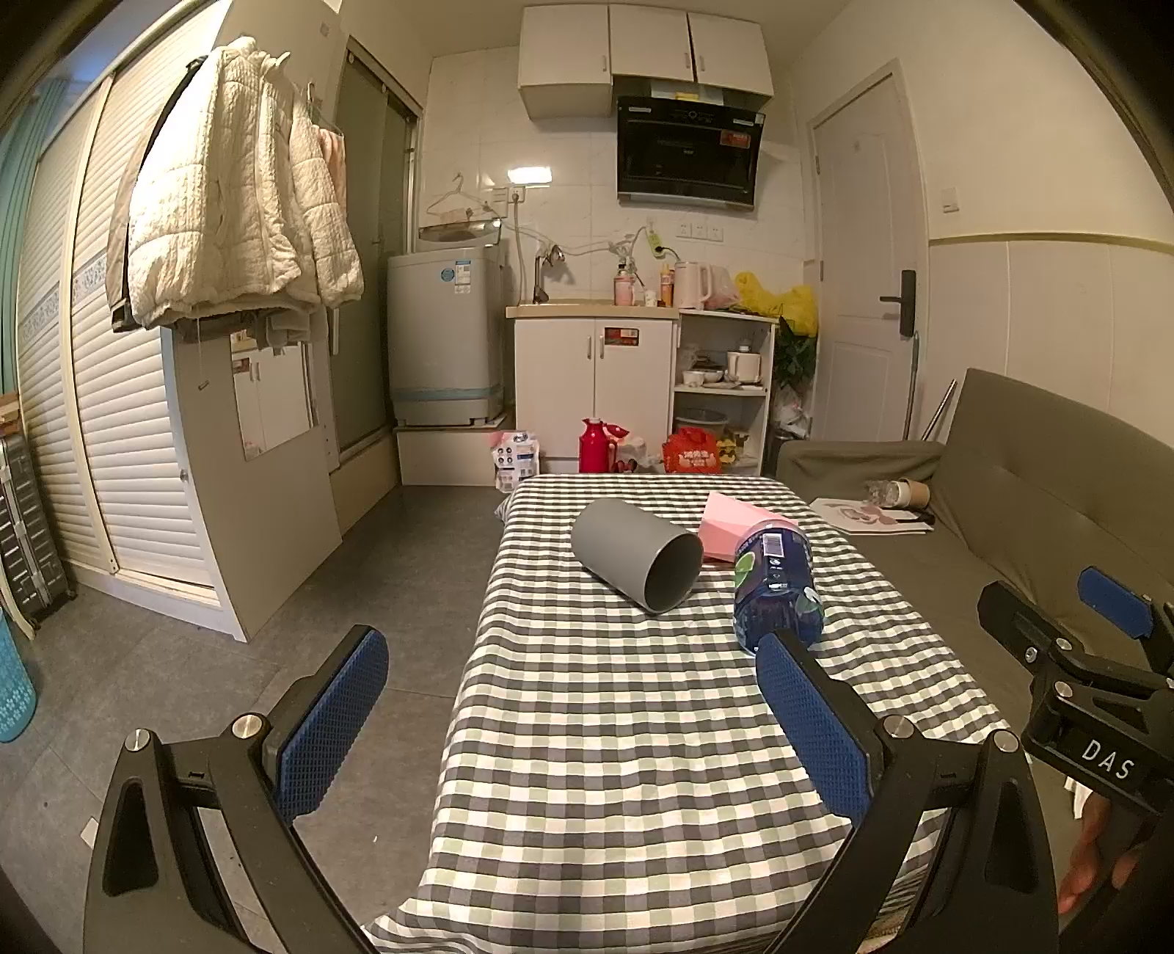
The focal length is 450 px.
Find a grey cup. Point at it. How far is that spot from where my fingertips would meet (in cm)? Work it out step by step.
Where the fingertips would meet: pixel (569, 620), depth ≈ 13.1 cm
Grey cup: pixel (637, 551), depth ≈ 34.6 cm
Forward = object depth - fingertip depth = 34.6 - 13.1 = 21.5 cm
Right of the fingertips ≈ 5.2 cm
Down from the fingertips ≈ 0.3 cm
Distance = sqrt(forward^2 + right^2 + down^2) = sqrt(21.5^2 + 5.2^2 + 0.3^2) = 22.1 cm
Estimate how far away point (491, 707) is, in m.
0.26
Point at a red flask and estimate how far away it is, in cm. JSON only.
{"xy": [596, 452], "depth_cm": 170.1}
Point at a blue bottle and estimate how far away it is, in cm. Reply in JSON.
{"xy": [776, 594], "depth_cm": 27.8}
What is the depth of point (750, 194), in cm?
178.5
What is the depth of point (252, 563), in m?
1.00
